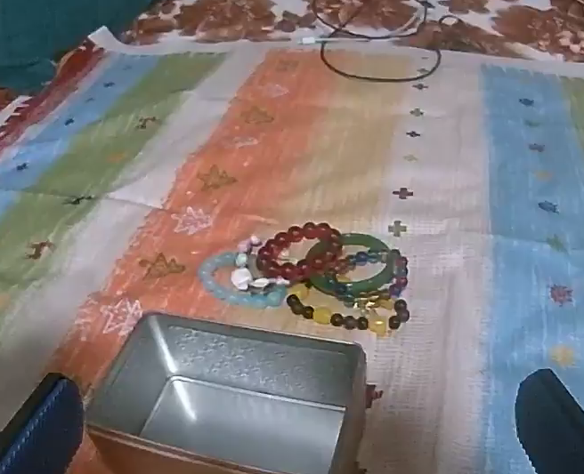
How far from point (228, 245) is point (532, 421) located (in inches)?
15.41

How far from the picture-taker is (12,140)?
26.58 inches

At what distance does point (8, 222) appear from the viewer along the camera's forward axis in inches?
20.82

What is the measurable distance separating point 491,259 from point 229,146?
0.314 metres

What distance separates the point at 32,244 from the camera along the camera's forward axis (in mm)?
496

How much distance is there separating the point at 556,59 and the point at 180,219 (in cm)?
62.4

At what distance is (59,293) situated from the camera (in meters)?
0.436

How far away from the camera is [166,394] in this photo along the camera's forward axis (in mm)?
350

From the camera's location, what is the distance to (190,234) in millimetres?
491

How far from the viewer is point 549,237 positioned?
0.445m

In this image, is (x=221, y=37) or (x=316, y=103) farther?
(x=221, y=37)

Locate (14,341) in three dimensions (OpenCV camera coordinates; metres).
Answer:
(-0.223, 0.084, 0.396)

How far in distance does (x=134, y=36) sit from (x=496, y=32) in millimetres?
631

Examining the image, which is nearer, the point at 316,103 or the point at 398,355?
the point at 398,355

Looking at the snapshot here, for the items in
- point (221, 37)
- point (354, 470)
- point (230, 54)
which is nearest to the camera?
point (354, 470)

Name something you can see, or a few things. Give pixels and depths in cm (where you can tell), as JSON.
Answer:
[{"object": "bracelets", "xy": [323, 277]}, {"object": "tin", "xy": [234, 434], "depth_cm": 33.0}]

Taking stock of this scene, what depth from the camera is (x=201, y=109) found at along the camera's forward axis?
677mm

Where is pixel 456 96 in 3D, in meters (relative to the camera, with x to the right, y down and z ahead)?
(0.209, -0.180, 0.663)
